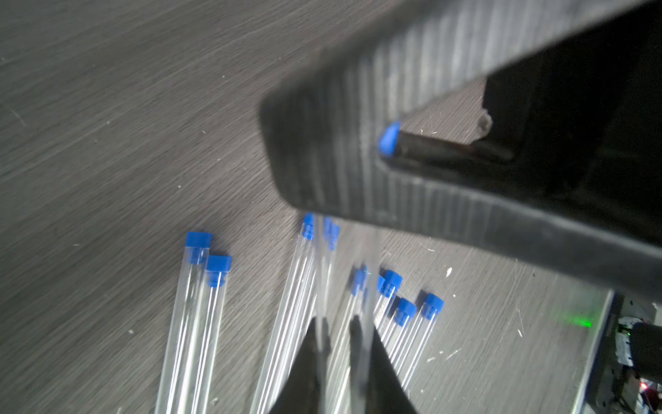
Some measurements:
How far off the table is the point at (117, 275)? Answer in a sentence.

It's 0.0 centimeters up.

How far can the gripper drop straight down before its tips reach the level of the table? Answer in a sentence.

The tips are 10.1 centimeters up.

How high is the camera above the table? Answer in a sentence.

The camera is at 19.8 centimeters.

